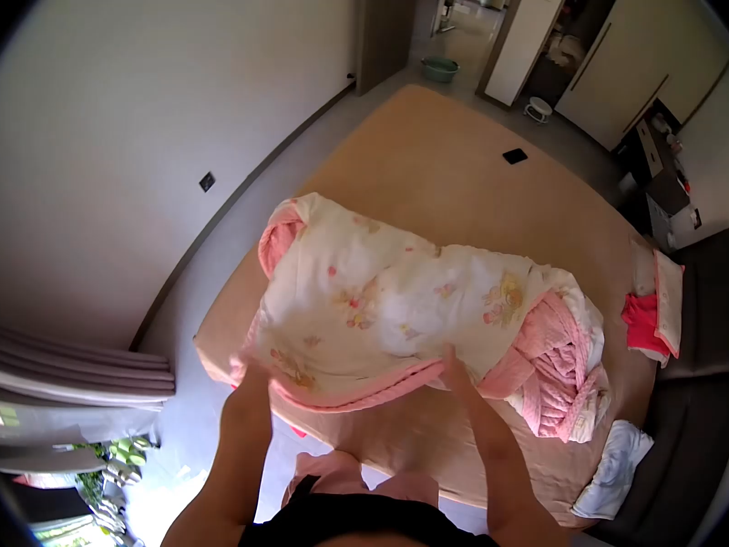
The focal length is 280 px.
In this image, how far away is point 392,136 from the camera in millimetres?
1135

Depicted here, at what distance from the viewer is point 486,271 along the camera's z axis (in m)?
0.866

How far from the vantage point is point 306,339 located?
0.840 m

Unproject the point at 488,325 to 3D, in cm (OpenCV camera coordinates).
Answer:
(36.9, 15.5, 76.9)

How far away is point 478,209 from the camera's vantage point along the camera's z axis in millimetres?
1074

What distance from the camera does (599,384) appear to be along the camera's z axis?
29.84 inches

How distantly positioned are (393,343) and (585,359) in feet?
2.522

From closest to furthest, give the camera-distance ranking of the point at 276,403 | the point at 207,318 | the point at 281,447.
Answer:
the point at 276,403, the point at 207,318, the point at 281,447

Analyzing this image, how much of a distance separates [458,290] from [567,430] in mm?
718

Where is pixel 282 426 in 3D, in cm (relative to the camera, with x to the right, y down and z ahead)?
(-41.7, 77.5, 123.1)

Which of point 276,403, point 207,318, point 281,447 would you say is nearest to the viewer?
point 276,403

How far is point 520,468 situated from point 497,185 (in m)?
1.106

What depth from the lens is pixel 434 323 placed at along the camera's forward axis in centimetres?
80.6

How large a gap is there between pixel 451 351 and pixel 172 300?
153.1 cm

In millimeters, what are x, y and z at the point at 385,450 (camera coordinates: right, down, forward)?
(66, 574, 778)

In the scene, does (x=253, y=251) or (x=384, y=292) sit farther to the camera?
(x=253, y=251)

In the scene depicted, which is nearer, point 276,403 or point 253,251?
point 276,403

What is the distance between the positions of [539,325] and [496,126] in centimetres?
121.2

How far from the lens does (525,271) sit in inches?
33.39

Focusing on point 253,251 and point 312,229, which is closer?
point 312,229

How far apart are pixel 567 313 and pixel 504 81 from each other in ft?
6.896

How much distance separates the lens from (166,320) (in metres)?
1.349

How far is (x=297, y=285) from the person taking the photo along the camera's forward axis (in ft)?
2.702
